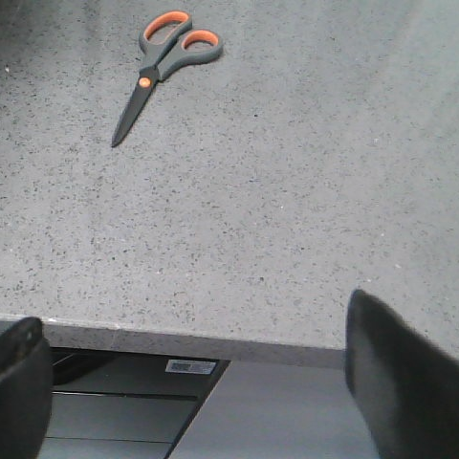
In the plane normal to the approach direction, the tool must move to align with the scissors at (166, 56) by 1 inch to the left and 2 inches up.
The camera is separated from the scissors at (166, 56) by 18 inches.
